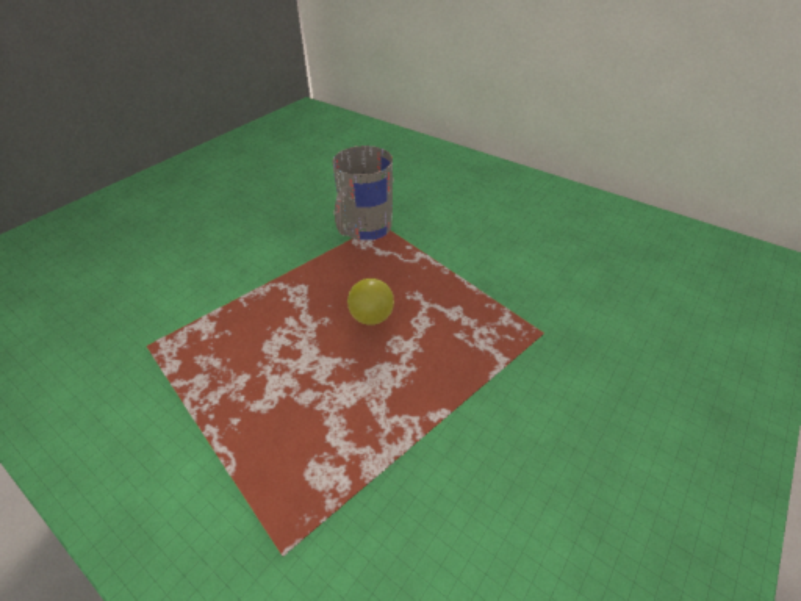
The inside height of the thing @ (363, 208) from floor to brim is 11.0 centimeters.
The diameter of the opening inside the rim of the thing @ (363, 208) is 8.2 centimeters.
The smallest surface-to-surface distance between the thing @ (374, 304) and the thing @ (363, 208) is 10.6 centimeters.
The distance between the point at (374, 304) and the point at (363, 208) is 18.0 centimeters.
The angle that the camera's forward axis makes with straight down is 45 deg.
